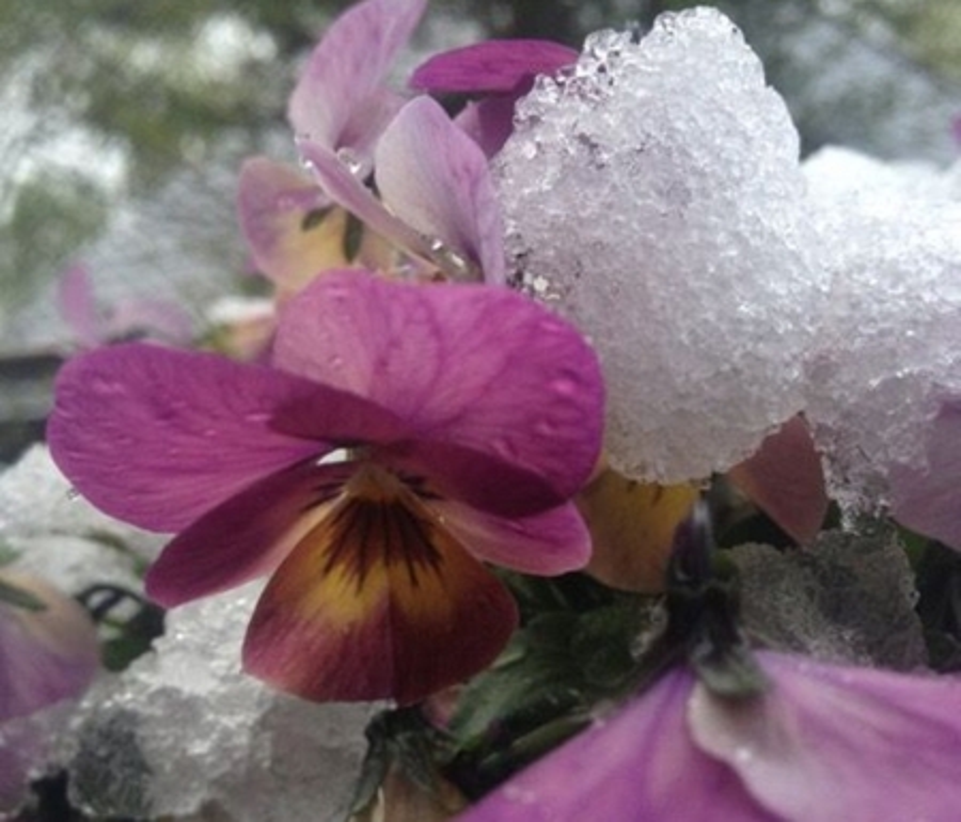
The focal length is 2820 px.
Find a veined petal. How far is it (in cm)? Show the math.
Pixel: (180, 430)
Endpoints: (48, 438), (364, 413)
Size in pixels = √((364 - 48)² + (438 - 413)²) = 317 px
True size ≈ 2.3 cm
Distance from the camera = focal length × true size / size in pixels = 2820 × 2.3 / 317 = 20.5 cm
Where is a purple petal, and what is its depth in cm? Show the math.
Pixel: (455, 366)
Endpoints: (289, 306), (596, 421)
Size in pixels = √((596 - 289)² + (421 - 306)²) = 328 px
True size ≈ 2.2 cm
Distance from the camera = focal length × true size / size in pixels = 2820 × 2.2 / 328 = 18.9 cm
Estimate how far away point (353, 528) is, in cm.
21.7
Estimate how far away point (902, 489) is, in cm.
21.5
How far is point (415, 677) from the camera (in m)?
0.215
